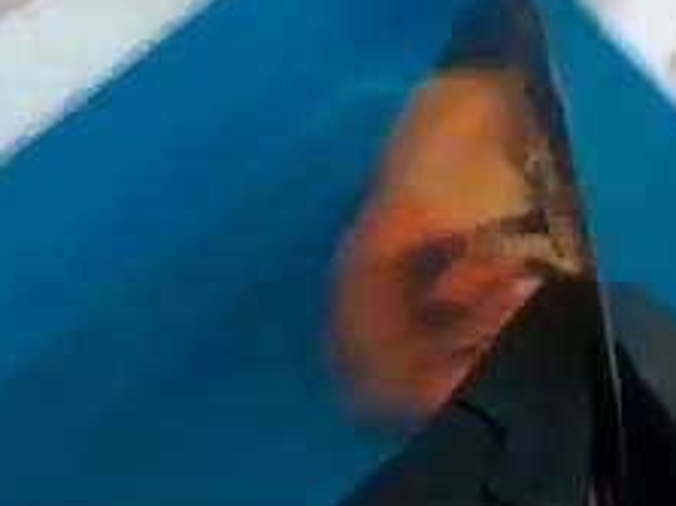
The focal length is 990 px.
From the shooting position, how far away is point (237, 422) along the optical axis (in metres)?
0.20

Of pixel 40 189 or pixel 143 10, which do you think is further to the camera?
pixel 143 10

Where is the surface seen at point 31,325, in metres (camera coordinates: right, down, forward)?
(-0.057, 0.013, 0.202)

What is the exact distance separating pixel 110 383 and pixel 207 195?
4.1cm

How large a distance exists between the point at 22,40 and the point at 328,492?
4.50 inches

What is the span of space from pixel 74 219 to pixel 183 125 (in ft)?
0.08

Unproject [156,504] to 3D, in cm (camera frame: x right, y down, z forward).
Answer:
(-3.3, 4.8, 20.2)

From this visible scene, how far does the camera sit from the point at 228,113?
19.0 centimetres

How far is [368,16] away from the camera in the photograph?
19.5 centimetres

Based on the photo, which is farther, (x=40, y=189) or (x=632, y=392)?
(x=40, y=189)

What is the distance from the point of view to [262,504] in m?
0.20

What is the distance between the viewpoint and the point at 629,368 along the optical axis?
0.08 m

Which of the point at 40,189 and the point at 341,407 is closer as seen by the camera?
the point at 40,189

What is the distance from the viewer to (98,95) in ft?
0.49

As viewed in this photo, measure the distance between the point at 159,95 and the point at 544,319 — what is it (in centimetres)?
9.3

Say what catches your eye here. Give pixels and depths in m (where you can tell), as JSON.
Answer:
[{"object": "packet", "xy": [444, 253]}, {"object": "container", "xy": [140, 301], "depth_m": 0.208}]

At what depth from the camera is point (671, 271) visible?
170 mm

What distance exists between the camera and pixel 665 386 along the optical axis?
0.07m
